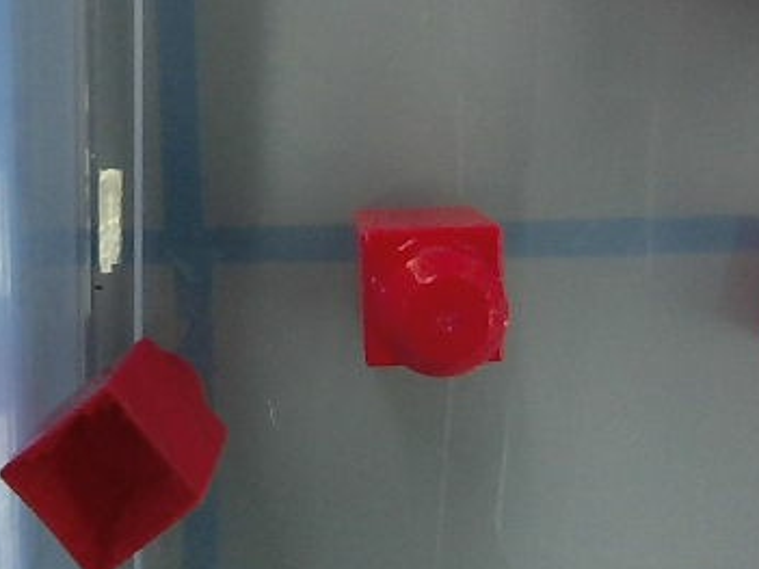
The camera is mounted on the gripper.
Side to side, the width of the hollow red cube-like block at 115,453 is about 33mm.
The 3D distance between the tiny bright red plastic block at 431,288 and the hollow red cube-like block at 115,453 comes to 75mm.
